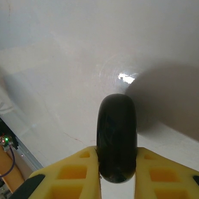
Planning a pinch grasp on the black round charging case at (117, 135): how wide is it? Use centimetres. My estimate is 2.0 centimetres.
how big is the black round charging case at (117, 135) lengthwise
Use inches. I'd say 1.8 inches.
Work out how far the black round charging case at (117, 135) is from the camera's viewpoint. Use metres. 0.078 metres from the camera.
